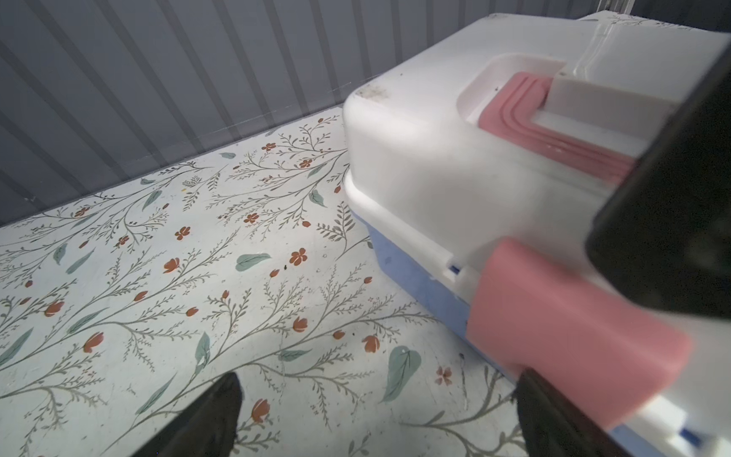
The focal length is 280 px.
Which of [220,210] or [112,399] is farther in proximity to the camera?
[220,210]

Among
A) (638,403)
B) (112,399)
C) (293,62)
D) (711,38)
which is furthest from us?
(293,62)

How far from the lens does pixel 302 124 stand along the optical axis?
408mm

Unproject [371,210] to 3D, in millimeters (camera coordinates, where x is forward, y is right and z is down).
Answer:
(156, 4, -9)

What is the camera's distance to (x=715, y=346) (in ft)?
0.206

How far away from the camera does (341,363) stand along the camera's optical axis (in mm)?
188

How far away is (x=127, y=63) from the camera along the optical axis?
0.360 meters

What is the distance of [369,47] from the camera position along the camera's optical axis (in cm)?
43.5

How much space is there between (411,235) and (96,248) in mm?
359

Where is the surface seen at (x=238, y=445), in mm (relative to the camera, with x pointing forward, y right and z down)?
(172, -74, 119)

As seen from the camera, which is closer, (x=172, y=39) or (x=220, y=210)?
(x=220, y=210)

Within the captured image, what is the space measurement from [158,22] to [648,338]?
0.489 metres

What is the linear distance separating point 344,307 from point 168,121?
383 mm

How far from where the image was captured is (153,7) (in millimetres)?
335

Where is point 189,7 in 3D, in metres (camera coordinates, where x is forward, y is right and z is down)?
(0.344, -0.208, -0.245)

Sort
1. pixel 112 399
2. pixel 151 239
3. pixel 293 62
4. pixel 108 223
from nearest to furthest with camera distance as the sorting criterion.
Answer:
pixel 112 399, pixel 151 239, pixel 108 223, pixel 293 62

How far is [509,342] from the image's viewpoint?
9.5 centimetres

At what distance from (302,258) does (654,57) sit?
24.1 centimetres

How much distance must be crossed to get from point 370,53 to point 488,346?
44.8cm

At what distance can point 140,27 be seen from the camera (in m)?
0.342

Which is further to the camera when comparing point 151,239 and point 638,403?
point 151,239

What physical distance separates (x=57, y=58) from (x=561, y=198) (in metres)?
0.512

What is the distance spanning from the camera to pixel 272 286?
0.239 m
